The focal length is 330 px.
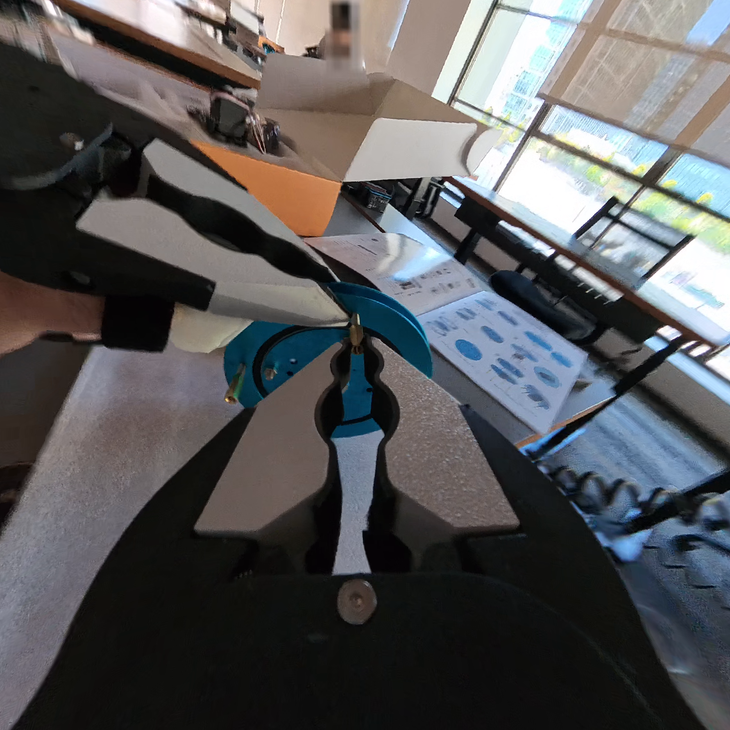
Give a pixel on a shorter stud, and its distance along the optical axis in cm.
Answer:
(270, 372), 18.0 cm

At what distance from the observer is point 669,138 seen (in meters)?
2.57

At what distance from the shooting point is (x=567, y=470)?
0.48 meters

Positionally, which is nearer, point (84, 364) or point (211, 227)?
point (211, 227)

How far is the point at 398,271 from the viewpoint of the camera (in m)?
0.50

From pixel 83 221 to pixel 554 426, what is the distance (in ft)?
1.46

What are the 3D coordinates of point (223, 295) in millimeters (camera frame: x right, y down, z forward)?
(-51, -25, 120)

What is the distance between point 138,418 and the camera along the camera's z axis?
0.646ft

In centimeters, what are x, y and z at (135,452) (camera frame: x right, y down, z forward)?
(-12.8, 4.9, 18.2)

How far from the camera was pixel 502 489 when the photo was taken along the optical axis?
0.07 metres

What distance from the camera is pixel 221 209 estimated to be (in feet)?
0.46

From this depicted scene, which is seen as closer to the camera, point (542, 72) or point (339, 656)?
point (339, 656)

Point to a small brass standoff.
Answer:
[355,334]

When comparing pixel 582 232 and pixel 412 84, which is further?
pixel 412 84

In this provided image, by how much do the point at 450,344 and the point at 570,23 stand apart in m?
4.30

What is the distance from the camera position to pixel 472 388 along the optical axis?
14.90 inches

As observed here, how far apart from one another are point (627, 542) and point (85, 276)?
5.799ft

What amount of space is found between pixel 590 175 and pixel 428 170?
339.0 centimetres

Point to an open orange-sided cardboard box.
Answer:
(292, 191)

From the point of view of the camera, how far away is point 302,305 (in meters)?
0.14
